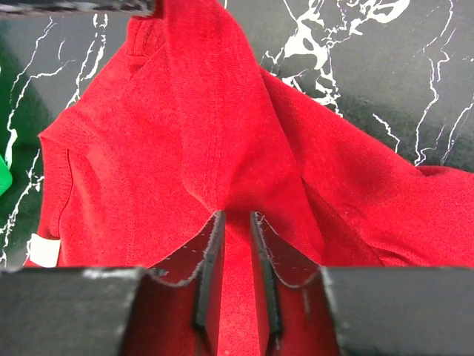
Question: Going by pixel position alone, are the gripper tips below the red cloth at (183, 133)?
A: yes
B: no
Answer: A: yes

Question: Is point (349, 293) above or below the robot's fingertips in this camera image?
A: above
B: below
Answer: B: below

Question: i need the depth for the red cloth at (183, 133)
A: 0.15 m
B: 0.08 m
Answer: A: 0.15 m

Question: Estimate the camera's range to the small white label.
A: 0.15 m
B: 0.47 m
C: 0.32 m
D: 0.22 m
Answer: D: 0.22 m

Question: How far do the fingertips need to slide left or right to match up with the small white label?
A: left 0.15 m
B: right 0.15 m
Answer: A: left 0.15 m

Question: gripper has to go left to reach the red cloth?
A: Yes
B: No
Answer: A: Yes

